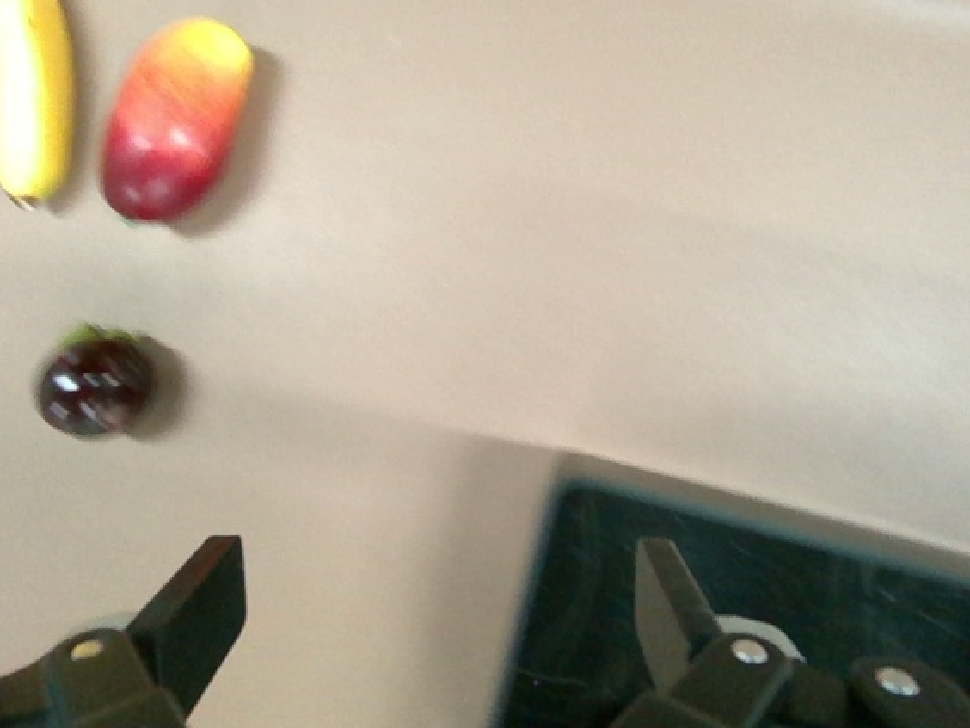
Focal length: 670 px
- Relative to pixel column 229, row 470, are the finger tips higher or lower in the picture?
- In the picture, the finger tips appear lower than pixel column 229, row 470.
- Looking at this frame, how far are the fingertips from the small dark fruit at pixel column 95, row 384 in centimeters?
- That's about 28.6 cm.
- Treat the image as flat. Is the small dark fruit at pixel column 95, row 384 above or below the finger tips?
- In the image, the small dark fruit at pixel column 95, row 384 is above the finger tips.
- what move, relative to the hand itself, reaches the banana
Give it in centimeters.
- Head 25.5 cm to the left, 21.3 cm up and 23.7 cm forward.
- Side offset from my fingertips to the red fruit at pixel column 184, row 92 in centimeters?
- Something like 15.1 cm to the left.
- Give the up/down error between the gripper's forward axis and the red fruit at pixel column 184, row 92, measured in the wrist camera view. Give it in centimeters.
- You need 16.9 cm up.
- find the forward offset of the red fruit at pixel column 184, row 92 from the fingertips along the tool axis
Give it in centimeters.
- Around 20.9 cm forward.
